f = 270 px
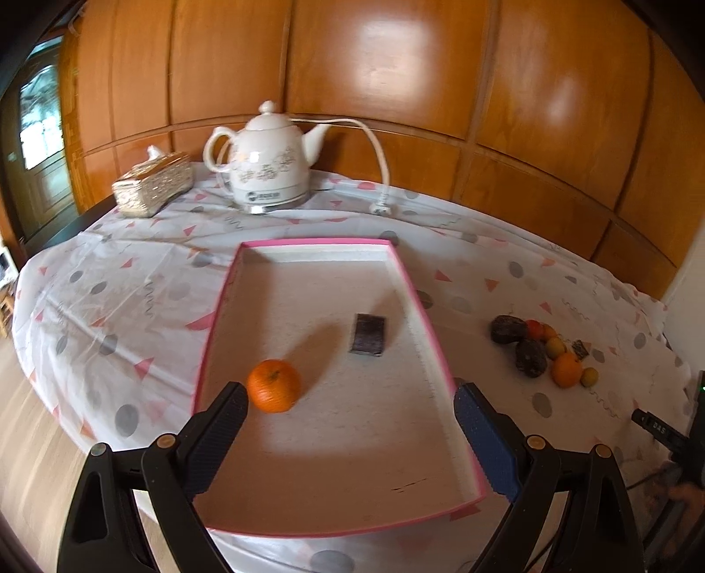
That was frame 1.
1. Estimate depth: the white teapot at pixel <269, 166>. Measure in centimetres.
The white teapot at pixel <269, 166> sits 38.1 cm from the camera.
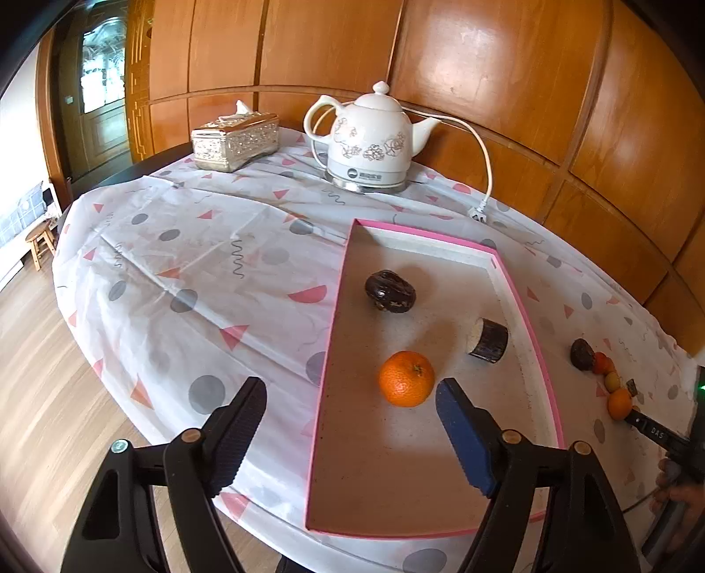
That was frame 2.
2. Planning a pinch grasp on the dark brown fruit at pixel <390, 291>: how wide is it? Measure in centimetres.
The real width of the dark brown fruit at pixel <390, 291> is roughly 4.5 cm.
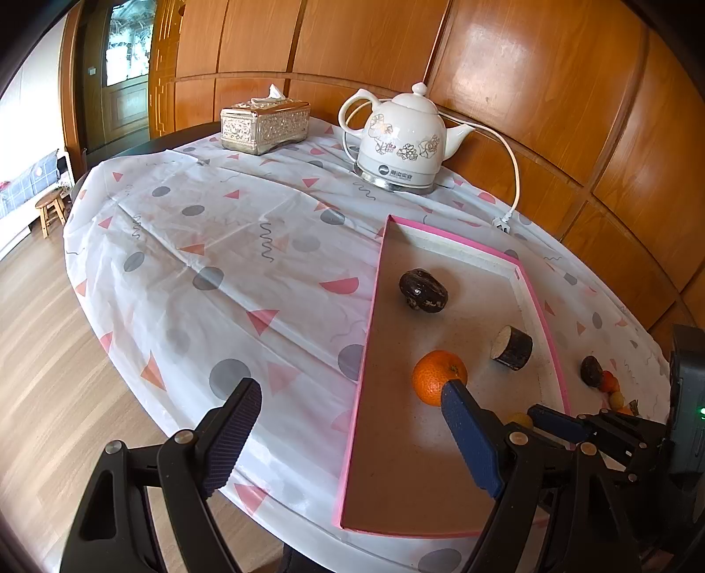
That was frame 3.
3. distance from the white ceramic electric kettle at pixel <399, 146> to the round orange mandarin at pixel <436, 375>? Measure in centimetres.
Measured in 3D, the distance from the white ceramic electric kettle at pixel <399, 146> to the round orange mandarin at pixel <436, 375> is 35.7 cm.
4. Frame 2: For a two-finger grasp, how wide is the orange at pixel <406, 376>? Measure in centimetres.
Width-wise, the orange at pixel <406, 376> comes in at 3.8 cm.
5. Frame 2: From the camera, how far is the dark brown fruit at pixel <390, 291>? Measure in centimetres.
By my estimate, the dark brown fruit at pixel <390, 291> is 22.6 cm from the camera.
